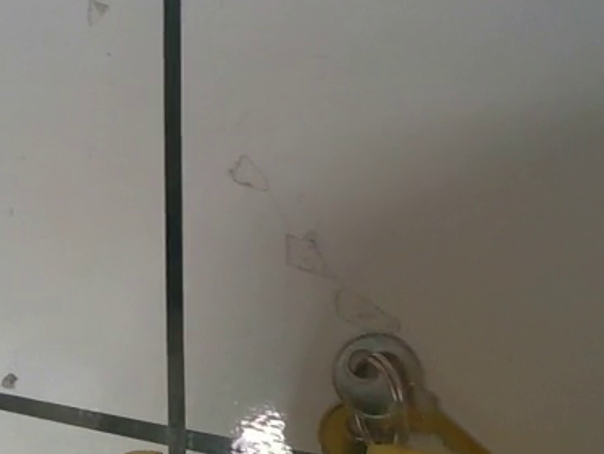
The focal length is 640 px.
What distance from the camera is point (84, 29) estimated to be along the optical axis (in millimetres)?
125

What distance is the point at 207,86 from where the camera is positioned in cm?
11.5

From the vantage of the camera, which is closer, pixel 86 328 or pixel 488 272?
pixel 488 272

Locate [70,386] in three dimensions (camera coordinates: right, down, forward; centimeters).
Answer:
(-4.9, 3.4, 13.0)

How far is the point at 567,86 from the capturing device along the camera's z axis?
0.303ft

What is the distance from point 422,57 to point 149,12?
0.172 ft

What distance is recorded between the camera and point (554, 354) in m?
0.094

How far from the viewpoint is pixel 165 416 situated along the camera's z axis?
121 mm

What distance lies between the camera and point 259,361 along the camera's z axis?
11.3cm

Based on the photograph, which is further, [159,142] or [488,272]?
[159,142]

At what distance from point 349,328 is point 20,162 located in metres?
0.080

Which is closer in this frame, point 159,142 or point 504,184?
point 504,184

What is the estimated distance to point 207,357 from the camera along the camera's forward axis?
0.383 ft

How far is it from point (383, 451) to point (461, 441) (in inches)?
0.80

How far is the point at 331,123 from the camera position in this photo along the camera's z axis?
0.106 metres

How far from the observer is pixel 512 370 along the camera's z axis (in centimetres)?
9.7

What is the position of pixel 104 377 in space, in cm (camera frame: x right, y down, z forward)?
(-4.0, 3.1, 12.7)

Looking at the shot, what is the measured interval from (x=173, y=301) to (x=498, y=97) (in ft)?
0.218

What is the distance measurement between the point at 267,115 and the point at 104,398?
66 millimetres

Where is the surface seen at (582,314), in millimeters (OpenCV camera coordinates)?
(39, 12, 93)

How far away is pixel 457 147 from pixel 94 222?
7.2cm
